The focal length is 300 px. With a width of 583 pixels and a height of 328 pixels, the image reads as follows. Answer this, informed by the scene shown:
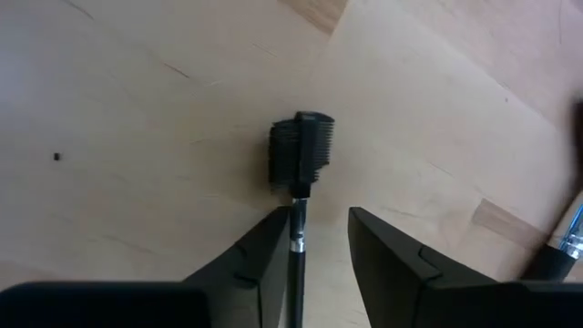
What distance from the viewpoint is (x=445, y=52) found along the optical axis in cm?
10.9

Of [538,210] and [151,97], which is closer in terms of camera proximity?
[151,97]

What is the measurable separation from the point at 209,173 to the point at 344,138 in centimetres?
4.8

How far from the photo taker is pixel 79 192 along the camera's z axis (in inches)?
3.51

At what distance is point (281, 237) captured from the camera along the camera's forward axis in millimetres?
81

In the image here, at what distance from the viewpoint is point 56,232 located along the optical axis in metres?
0.09

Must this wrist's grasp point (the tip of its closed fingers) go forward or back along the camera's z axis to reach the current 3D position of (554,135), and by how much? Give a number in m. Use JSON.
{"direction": "forward", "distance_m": 0.020}

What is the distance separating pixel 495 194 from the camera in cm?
12.9

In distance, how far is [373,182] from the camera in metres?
0.11

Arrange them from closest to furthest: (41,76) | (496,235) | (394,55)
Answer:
(41,76) → (394,55) → (496,235)

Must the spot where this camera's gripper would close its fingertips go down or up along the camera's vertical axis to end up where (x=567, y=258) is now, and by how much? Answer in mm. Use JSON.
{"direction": "down", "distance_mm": 23}

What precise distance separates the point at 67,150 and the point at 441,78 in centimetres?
12.8

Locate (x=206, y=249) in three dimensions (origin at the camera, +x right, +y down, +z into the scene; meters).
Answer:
(-0.030, 0.029, 0.102)

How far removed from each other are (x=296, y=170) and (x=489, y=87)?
0.284 ft

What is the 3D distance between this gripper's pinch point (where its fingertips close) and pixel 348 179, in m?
0.02

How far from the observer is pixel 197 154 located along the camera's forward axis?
0.312ft

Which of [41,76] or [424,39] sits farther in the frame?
[424,39]

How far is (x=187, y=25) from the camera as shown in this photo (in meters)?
0.09

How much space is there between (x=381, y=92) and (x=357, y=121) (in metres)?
0.01

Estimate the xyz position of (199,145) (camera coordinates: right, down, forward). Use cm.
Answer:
(-3.0, -0.7, 9.5)

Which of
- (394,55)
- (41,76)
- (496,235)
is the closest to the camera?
(41,76)

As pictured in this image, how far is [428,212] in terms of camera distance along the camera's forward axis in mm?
122

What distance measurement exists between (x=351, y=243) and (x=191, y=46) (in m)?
0.08

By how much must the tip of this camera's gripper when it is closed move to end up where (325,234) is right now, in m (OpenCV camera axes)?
(0.002, 0.007, 0.003)

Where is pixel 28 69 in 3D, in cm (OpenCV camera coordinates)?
(-7.3, -2.7, 8.0)

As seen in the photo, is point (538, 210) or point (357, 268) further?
point (538, 210)

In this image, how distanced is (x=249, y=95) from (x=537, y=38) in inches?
4.64
